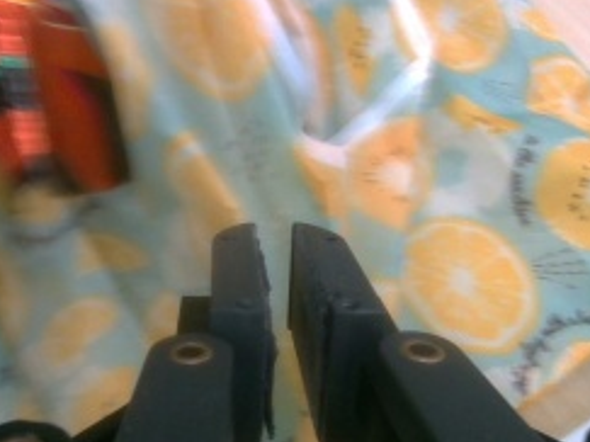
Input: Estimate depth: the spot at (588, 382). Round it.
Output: Close to 19 cm.
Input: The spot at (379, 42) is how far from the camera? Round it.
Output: 20 cm or so.
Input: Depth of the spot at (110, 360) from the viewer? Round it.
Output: Approximately 17 cm.
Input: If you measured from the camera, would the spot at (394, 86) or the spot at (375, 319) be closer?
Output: It's the spot at (375, 319).
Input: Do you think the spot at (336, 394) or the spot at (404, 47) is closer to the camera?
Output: The spot at (336, 394) is nearer.
